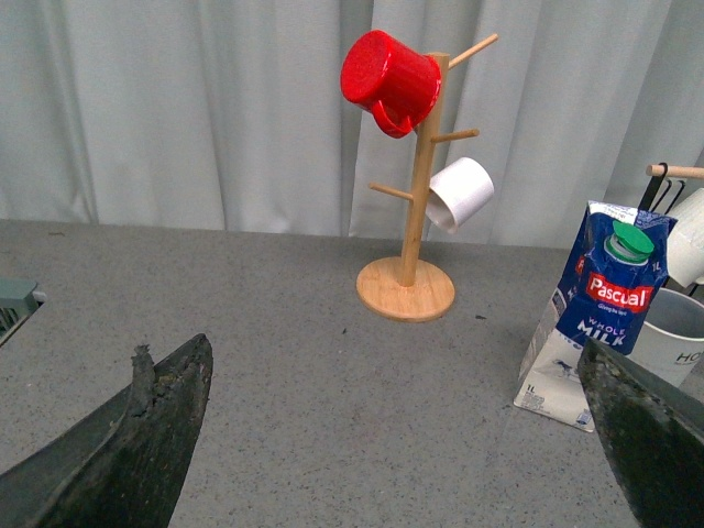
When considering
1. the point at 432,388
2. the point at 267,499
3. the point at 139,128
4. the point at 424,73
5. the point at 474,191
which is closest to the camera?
the point at 267,499

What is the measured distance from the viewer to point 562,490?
1.213 ft

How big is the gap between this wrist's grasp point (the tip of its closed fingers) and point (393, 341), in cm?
41.5

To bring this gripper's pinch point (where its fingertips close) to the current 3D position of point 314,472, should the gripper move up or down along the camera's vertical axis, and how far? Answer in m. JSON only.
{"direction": "down", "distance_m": 0.151}

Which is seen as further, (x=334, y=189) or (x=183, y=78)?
(x=334, y=189)

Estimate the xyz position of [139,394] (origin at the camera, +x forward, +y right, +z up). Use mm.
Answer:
(75, -36, -21)

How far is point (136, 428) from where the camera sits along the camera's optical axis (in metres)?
0.069

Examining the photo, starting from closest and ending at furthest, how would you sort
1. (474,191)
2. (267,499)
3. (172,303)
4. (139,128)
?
1. (267,499)
2. (474,191)
3. (172,303)
4. (139,128)

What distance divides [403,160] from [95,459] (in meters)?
0.596

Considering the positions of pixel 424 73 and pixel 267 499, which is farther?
pixel 424 73

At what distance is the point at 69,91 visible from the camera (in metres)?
0.598

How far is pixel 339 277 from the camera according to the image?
61.1cm

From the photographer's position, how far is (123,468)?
0.067 m

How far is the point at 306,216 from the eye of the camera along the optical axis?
27.05 inches

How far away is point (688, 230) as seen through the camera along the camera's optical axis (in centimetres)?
50.8

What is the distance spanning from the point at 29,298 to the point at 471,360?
0.532 m

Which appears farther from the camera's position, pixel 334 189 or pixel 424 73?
pixel 334 189

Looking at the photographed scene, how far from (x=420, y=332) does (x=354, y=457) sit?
0.608 ft

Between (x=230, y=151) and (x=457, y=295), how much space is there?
385 millimetres

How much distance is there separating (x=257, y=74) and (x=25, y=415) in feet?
1.522

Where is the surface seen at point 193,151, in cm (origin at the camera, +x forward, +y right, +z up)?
(63.0, -22.8, 17.3)

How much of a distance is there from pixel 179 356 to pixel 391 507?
0.320m

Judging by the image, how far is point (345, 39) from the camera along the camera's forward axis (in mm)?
560

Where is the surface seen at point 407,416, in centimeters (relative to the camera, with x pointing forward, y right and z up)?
(42.2, 5.4, -13.9)

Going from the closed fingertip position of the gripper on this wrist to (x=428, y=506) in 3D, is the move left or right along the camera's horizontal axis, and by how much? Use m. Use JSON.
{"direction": "right", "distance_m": 0.051}

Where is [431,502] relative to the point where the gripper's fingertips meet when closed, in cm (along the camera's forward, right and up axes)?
(25.2, 5.5, -16.8)

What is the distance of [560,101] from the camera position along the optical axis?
588mm
